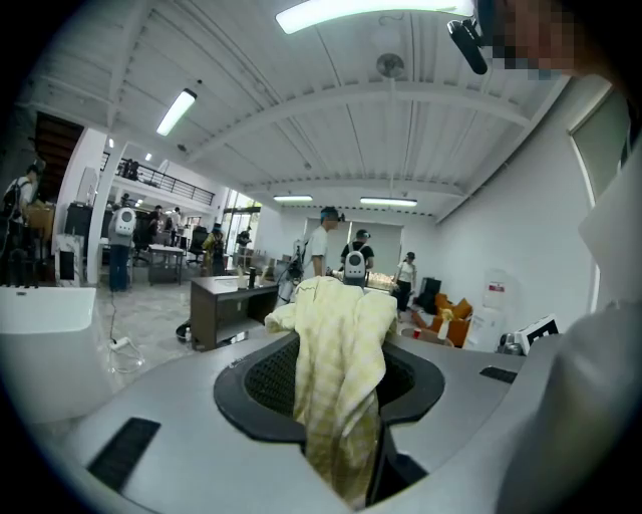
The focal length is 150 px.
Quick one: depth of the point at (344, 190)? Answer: Looks like 351 cm.
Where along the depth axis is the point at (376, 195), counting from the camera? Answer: I'd say 345 cm.
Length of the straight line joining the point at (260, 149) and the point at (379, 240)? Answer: Estimated: 381 cm.
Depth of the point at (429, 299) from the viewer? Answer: That's 289 cm.
